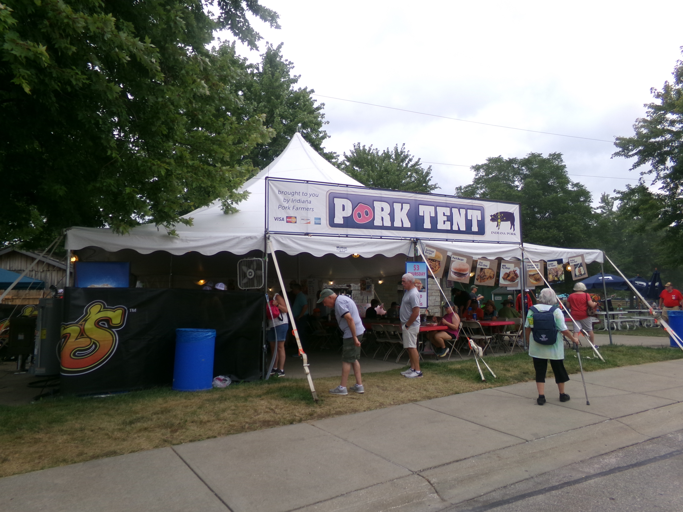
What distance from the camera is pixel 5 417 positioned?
5758 mm

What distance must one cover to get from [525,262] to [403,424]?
23.8 feet

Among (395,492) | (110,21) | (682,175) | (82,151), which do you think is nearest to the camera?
(395,492)

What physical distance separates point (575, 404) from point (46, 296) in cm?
1657

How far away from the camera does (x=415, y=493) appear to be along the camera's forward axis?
3.99 metres

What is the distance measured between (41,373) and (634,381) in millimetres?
9749

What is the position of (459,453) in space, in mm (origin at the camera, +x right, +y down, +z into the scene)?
(1201, 2002, 4801)

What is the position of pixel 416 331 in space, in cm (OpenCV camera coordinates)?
(130, 130, 820)

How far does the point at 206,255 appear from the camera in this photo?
9.48 m

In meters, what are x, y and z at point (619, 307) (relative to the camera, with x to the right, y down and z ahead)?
(14.58, 2.71, 24.78)

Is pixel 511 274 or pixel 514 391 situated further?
pixel 511 274

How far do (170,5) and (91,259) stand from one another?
16.8ft

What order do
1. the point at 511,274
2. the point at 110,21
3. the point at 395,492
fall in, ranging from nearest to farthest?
the point at 395,492, the point at 110,21, the point at 511,274

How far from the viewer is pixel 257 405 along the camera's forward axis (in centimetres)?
645

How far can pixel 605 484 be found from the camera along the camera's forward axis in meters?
4.16

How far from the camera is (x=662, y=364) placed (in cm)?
995

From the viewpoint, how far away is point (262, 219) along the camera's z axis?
952cm

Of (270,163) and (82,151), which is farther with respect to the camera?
(270,163)

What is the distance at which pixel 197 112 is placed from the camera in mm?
7953

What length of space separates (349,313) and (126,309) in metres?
3.37

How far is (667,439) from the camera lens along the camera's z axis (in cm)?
543

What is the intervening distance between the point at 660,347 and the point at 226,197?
37.5 ft
